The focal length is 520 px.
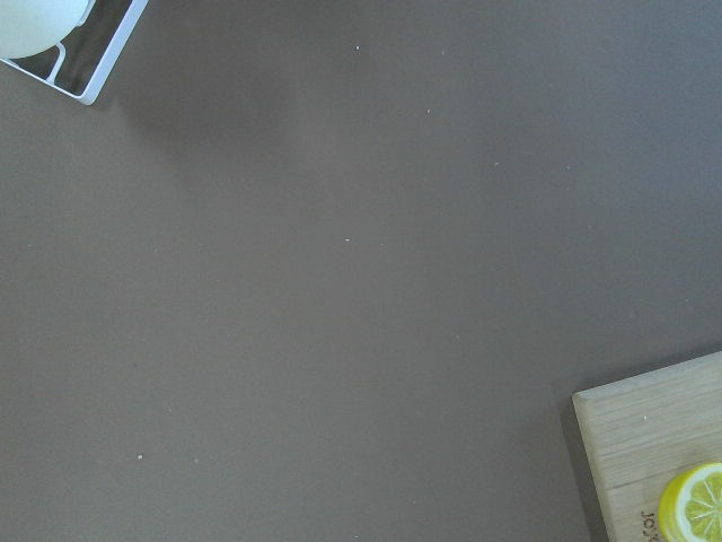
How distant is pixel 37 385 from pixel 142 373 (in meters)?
0.073

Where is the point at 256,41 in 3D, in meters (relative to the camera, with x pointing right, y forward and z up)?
(-0.074, 0.368, 0.163)

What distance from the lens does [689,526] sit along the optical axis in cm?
33.3

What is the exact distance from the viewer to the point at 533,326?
0.372 meters

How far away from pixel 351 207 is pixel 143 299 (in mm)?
158

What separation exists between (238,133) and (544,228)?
0.226m

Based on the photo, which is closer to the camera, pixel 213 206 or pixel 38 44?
pixel 38 44

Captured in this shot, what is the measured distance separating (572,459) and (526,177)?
0.202 meters

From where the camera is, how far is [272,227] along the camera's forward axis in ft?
1.205

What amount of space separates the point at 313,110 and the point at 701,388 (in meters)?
0.330

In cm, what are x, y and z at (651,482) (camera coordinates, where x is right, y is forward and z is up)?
(19.6, 35.4, -14.1)

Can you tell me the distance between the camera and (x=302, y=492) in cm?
36.7

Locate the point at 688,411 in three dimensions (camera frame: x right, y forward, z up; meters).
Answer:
(0.224, 0.358, -0.094)

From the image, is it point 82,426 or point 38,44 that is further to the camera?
point 82,426

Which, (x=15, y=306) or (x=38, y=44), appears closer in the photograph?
(x=38, y=44)

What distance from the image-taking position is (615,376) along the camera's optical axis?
1.225ft

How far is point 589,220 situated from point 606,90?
3.69 inches

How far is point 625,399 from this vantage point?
35.8 cm

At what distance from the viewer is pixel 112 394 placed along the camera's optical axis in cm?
36.4

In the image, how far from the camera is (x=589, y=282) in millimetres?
373

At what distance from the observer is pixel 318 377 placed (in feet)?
1.206
